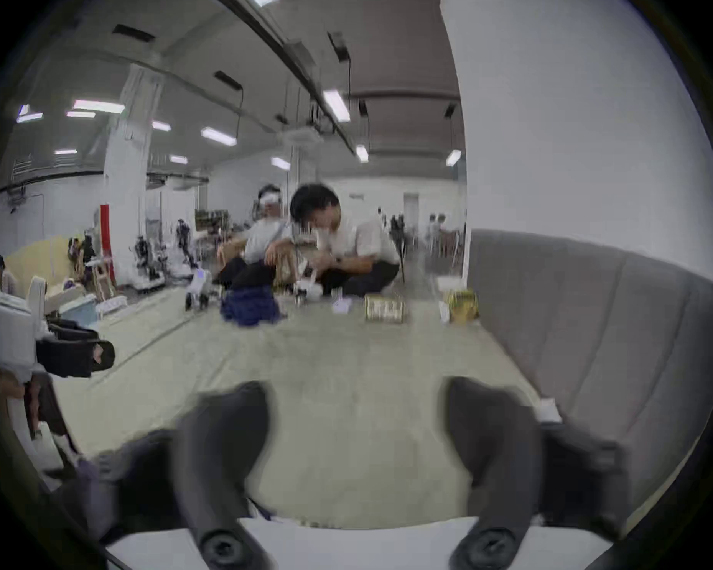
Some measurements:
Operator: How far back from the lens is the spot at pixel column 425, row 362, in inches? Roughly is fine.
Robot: 23 inches or so.
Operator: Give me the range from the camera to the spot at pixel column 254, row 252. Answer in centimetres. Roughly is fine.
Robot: 154 centimetres or so.
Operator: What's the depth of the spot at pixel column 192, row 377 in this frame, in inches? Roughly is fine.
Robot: Around 18 inches.
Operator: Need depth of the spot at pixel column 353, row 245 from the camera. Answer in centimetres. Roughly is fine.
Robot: Its depth is about 116 centimetres.
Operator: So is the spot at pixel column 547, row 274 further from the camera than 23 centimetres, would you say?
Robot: yes
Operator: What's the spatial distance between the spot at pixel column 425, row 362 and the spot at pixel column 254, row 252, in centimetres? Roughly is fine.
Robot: 145 centimetres
